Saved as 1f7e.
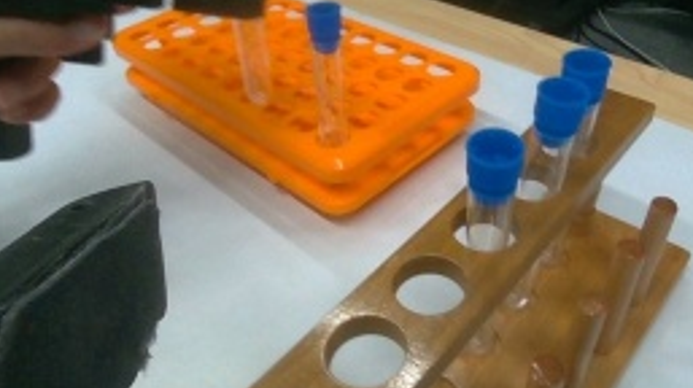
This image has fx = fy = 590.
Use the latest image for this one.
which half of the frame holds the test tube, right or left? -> Right
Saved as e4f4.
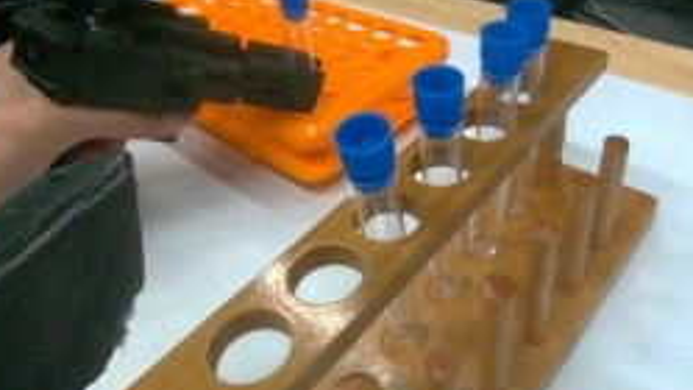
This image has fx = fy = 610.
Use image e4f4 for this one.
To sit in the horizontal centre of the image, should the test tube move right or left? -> Left
